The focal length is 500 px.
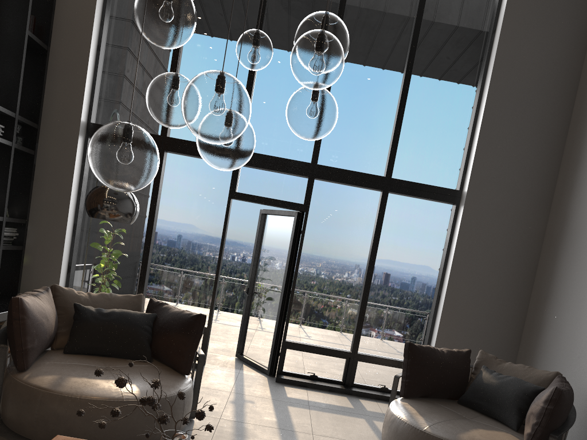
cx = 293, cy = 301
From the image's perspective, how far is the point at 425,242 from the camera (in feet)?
19.2

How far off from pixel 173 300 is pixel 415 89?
368cm

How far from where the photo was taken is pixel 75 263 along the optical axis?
5.84 m

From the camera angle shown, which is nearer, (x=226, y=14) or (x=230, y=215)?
(x=226, y=14)

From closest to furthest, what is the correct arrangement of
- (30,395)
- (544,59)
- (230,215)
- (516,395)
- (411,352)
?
(30,395), (516,395), (411,352), (544,59), (230,215)

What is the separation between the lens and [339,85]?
567 centimetres

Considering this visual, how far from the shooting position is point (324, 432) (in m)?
4.40

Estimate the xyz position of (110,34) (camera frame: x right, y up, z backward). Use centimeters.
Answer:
(-204, 298, -560)

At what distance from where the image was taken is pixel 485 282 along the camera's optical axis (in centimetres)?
564

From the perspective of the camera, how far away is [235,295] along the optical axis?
10.5 meters

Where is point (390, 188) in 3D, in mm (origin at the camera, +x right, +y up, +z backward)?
(1095, 1287, -5688)

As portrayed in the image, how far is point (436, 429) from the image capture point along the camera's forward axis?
3758 mm

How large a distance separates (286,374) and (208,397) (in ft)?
4.53

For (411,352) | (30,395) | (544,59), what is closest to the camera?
(30,395)

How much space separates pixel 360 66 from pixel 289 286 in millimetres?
2611

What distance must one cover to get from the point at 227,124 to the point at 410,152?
4.52 metres

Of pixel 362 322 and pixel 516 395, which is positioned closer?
pixel 516 395

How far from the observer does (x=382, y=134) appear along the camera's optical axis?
573 centimetres

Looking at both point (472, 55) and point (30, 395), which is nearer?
point (30, 395)

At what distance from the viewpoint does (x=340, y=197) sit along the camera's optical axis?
5796 mm

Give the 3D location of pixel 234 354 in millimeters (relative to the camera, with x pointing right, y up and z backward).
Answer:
(-804, -715, -6798)

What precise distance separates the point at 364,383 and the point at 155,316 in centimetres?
282

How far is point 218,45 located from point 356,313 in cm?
341
